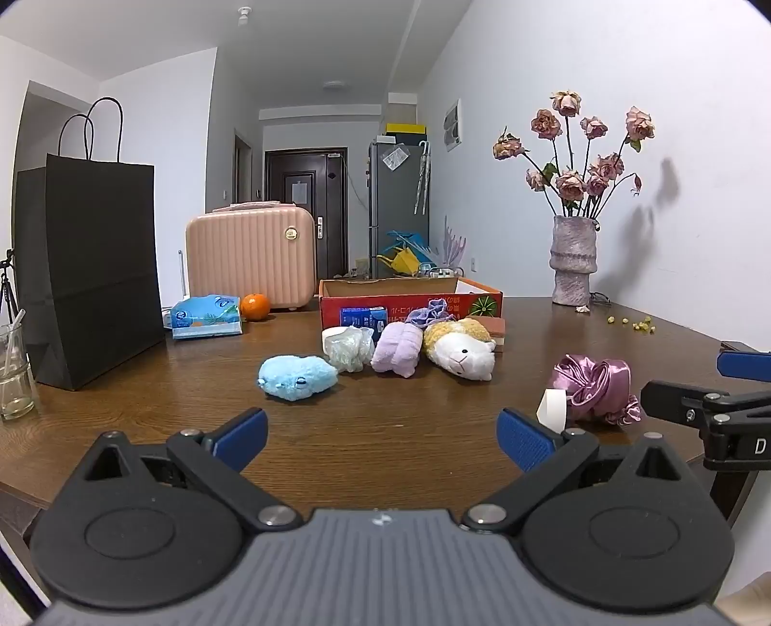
**Question:** From the viewpoint of someone looking out from the camera, is the pink suitcase near column 258, row 251 on their left or right?
**Answer:** left

**Question:** A robot ignoring depth compares the image sizes of the orange near column 255, row 307 and the fluffy blue pompom near column 293, row 379. Would it overestimate or underestimate the true size of the fluffy blue pompom near column 293, row 379 relative to the orange near column 255, row 307?
**Answer:** overestimate

**Question:** To centre the pink suitcase near column 258, row 251 in a zoomed-in view, which direction should the view window pan, left or right?
**Answer:** left

